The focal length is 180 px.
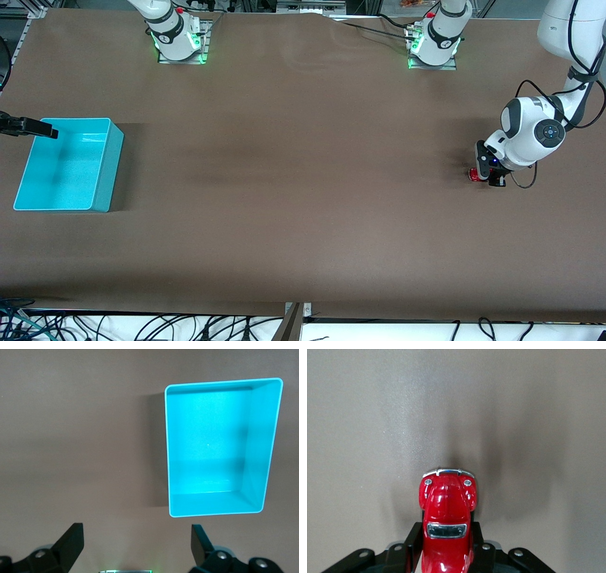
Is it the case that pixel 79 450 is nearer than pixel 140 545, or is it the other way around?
pixel 79 450

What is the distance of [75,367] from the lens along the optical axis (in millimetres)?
448

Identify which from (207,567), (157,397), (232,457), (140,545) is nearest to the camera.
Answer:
(207,567)

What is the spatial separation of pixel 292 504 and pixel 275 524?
0.084 metres

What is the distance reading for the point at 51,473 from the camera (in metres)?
0.538

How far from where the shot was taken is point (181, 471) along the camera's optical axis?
20.90 inches

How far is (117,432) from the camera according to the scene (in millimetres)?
497

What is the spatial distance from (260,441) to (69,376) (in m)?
0.492

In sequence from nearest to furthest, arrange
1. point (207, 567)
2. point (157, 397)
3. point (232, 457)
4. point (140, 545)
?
point (207, 567), point (157, 397), point (232, 457), point (140, 545)

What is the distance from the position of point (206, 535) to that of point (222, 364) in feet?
1.462

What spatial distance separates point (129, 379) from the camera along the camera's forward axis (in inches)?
17.91

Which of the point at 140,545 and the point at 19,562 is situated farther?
the point at 140,545

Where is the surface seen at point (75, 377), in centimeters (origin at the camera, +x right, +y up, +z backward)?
(-18.4, 20.7, -45.6)

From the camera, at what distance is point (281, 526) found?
23.00 inches

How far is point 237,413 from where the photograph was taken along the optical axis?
0.476 meters

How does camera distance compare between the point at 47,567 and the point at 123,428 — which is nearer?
the point at 47,567

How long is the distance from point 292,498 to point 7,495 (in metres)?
0.875

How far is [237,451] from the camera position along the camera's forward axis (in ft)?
1.667

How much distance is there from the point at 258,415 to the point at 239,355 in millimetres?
150

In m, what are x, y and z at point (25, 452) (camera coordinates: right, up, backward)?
(-0.352, 0.024, -0.519)

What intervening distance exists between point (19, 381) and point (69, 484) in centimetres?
29.5

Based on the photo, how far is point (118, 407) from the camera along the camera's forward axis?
0.476 m

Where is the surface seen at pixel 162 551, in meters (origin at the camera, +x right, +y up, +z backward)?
(0.043, -0.311, -0.625)
